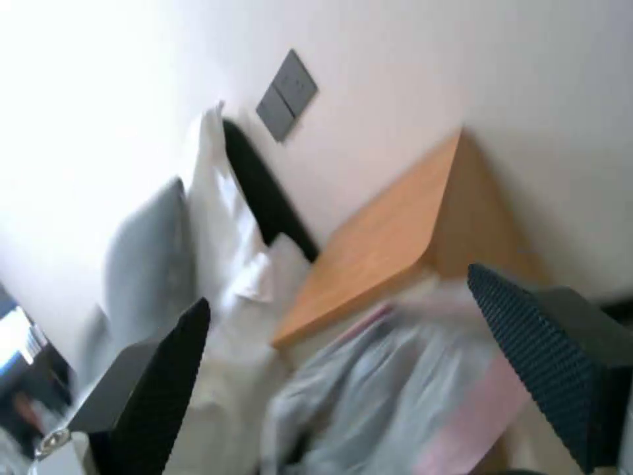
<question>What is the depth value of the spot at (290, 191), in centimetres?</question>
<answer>About 92 centimetres</answer>
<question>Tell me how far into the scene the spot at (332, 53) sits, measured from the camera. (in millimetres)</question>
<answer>About 687 millimetres</answer>
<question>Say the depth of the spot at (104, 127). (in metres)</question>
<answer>About 1.23 metres</answer>
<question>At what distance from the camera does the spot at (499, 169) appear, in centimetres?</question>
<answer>About 63 centimetres</answer>
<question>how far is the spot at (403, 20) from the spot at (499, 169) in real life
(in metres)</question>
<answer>About 0.29 metres</answer>
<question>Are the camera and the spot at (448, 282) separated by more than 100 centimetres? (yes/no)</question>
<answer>No</answer>
